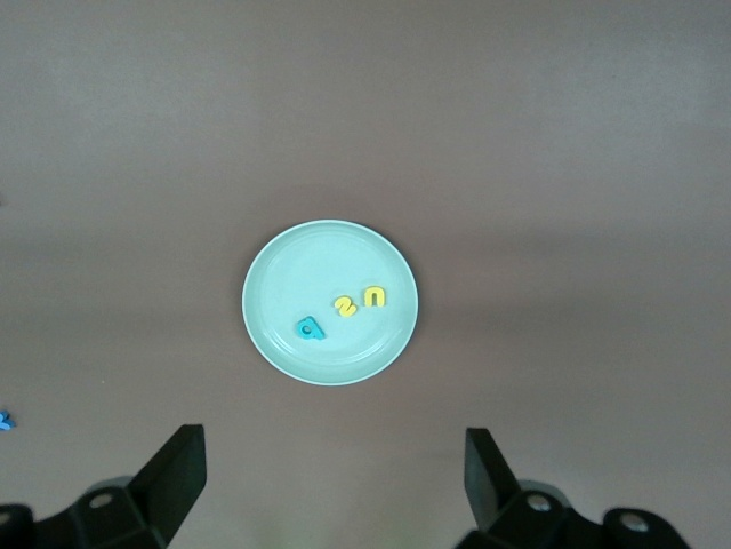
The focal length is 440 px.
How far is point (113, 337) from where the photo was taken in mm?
527

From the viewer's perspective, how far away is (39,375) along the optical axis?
538 mm

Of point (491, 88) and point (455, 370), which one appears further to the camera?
point (455, 370)

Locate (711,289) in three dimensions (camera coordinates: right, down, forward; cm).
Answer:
(41.4, 1.6, 52.9)

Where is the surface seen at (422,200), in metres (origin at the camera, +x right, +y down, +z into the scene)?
(0.060, -0.084, 0.491)

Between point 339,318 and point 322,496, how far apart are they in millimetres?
265

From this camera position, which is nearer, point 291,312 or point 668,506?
point 291,312

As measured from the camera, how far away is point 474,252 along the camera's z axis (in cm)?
50.8

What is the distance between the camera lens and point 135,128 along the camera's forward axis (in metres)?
0.461

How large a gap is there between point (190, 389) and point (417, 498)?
33.8 centimetres

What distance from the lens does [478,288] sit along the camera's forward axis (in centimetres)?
52.1

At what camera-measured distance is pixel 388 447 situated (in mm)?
582

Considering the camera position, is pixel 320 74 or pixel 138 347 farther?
pixel 138 347

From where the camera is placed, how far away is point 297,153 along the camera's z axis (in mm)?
473

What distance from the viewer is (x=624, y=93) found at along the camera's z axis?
1.522 ft

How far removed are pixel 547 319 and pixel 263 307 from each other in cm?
34.0

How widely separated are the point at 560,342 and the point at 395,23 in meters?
0.408
